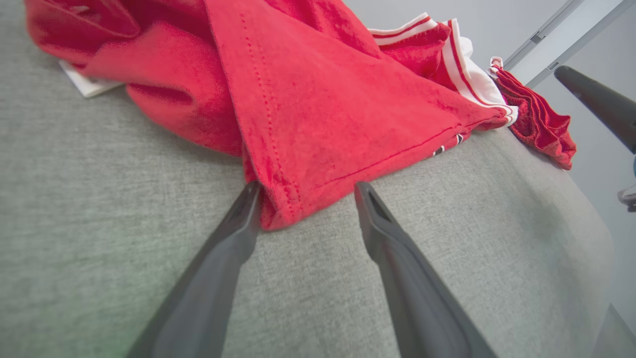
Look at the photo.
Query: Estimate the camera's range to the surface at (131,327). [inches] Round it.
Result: About 3 in.
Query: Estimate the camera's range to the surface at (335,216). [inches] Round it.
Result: About 5 in.
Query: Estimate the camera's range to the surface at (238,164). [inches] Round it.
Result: About 4 in.
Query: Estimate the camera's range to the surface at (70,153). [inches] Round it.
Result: About 3 in.
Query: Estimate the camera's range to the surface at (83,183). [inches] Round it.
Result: About 3 in.
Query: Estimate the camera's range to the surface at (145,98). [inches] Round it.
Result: About 4 in.
